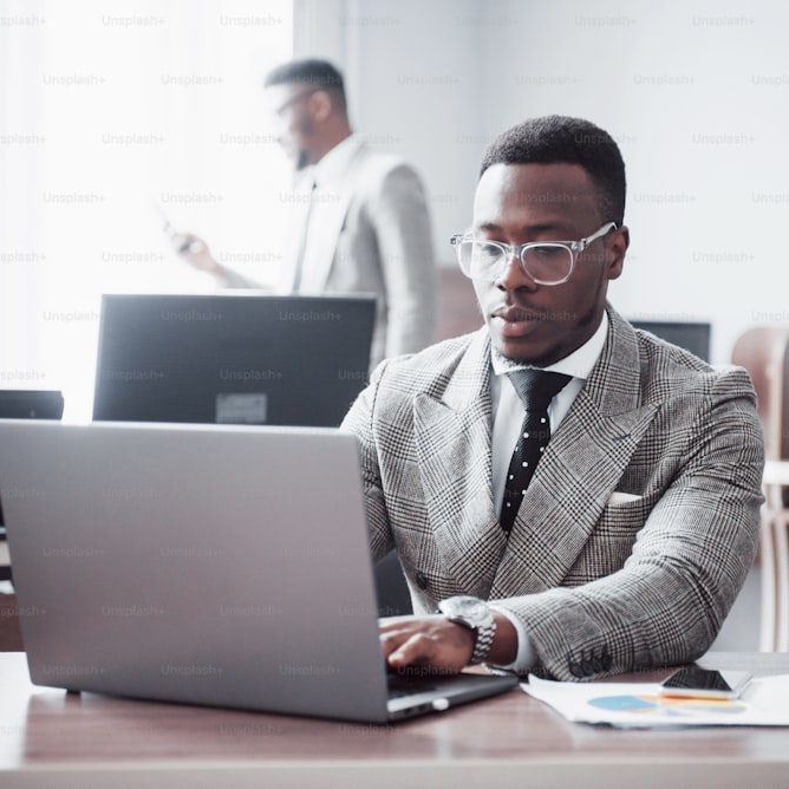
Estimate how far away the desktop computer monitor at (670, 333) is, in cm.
427.0
